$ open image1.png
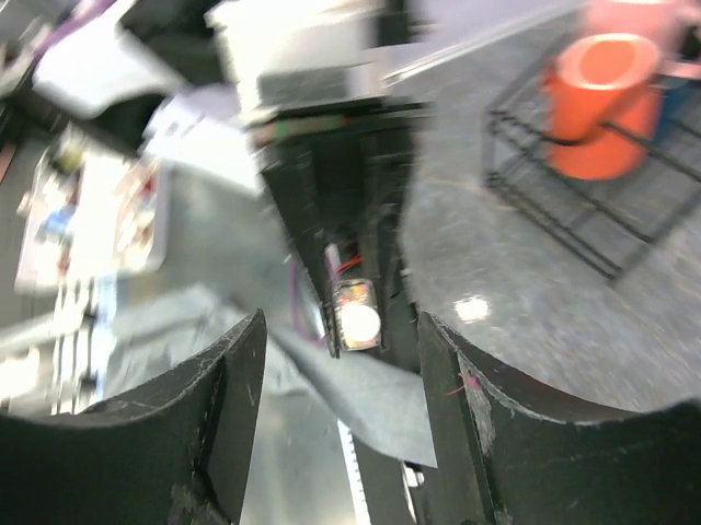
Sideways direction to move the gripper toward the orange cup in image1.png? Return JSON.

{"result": "right"}

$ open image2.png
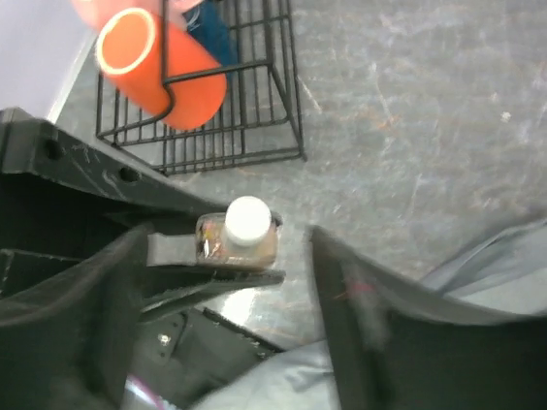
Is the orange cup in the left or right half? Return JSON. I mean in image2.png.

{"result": "left"}

